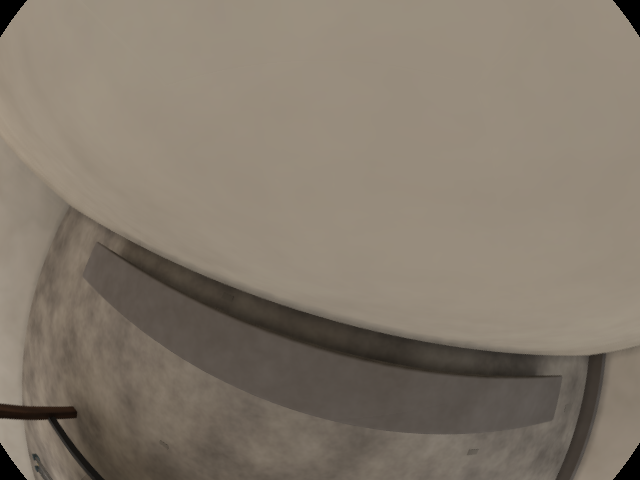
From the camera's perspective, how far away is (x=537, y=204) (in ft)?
0.24

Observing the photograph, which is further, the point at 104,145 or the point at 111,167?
the point at 111,167

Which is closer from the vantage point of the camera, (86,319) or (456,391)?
(456,391)

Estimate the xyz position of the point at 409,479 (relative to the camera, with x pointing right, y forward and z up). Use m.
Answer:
(0.340, 0.470, -0.910)

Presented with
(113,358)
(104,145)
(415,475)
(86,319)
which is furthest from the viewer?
(86,319)

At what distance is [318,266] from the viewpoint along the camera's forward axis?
0.813 ft

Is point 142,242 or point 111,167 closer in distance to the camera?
point 111,167

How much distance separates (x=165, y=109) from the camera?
9.0 centimetres

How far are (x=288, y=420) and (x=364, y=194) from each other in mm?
834

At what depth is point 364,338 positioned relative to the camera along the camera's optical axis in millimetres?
741

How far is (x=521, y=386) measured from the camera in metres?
0.45

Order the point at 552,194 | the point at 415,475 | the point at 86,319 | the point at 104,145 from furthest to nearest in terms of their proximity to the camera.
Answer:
the point at 86,319
the point at 415,475
the point at 104,145
the point at 552,194

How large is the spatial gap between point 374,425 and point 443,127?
2.250ft

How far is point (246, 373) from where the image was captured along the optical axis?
54.1cm

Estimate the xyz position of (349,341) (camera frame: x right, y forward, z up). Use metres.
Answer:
(0.103, 0.739, -0.354)

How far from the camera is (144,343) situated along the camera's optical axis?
72.1 cm

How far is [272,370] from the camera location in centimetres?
54.6

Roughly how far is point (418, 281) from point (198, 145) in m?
0.21

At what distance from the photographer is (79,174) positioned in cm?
24.2

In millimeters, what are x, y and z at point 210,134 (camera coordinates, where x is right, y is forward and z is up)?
(-58, 103, 56)

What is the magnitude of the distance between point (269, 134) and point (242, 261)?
0.28 meters

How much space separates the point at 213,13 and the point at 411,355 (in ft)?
2.95

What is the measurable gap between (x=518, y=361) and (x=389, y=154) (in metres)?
1.15
